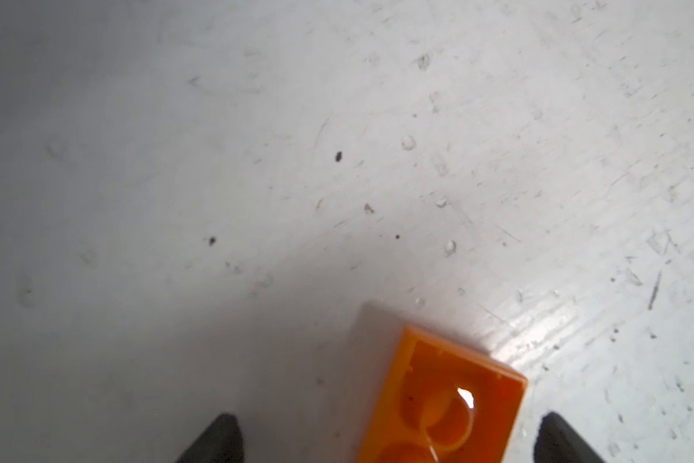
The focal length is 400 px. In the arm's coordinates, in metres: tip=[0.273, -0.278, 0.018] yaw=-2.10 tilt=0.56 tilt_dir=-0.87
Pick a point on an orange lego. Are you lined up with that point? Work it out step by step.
Orange lego: at (433, 445)
Going straight down, the gripper lands at: (383, 434)
Error right in the picture ~ 0.011 m
Error up in the picture ~ -0.003 m
Picture right, in the arm's axes = (cos(yaw), sin(yaw)) = (cos(-2.10), sin(-2.10)) = (-0.505, -0.863)
Picture up, in the arm's axes = (-sin(yaw), cos(yaw)) = (0.863, -0.505)
Move = error right * picture right + error up * picture up = 0.011 * (-0.505, -0.863) + (-0.003) * (0.863, -0.505) = (-0.008, -0.008) m
Target = tip + move = (0.273, -0.278) + (-0.008, -0.008) = (0.265, -0.286) m
Length of the move = sqrt((-0.008)**2 + (-0.008)**2) = 0.011 m
Lined up (within 0.02 m)? 0.011 < 0.02, so yes
